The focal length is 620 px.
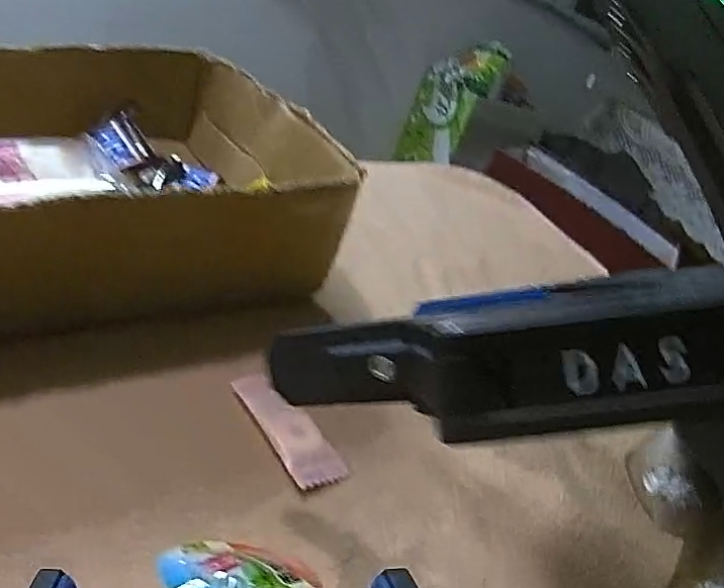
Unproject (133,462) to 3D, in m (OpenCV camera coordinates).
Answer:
(-0.070, 0.051, 0.177)

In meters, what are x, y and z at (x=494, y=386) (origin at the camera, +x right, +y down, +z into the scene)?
(0.023, 0.015, 0.106)

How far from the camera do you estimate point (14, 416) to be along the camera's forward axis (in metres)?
0.17

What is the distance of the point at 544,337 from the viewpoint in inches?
4.02

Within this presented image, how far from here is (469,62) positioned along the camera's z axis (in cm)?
92.5

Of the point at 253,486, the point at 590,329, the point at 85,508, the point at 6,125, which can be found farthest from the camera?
the point at 6,125

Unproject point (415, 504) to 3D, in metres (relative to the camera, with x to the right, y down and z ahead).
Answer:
(0.020, 0.071, 0.206)

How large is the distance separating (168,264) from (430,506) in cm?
12.6

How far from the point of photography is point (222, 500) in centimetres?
17.9

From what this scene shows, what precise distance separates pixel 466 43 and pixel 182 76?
741 millimetres

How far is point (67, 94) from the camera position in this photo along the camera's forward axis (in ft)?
1.00

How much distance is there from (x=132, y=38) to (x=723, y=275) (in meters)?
0.71

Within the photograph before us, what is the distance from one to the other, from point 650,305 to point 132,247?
16.0 cm

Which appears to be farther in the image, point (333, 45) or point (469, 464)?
point (333, 45)

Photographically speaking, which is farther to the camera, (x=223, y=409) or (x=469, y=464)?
(x=469, y=464)

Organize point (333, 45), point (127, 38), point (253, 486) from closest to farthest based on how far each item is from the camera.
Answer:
point (253, 486) → point (127, 38) → point (333, 45)

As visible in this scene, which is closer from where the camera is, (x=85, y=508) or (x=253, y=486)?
(x=85, y=508)

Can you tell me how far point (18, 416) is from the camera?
0.17 m

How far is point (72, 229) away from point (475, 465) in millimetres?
169

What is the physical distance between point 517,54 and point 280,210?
3.151 ft

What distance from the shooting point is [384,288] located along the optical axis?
31.7 cm

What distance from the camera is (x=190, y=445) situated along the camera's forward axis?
0.19 m

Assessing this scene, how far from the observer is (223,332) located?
0.798 ft
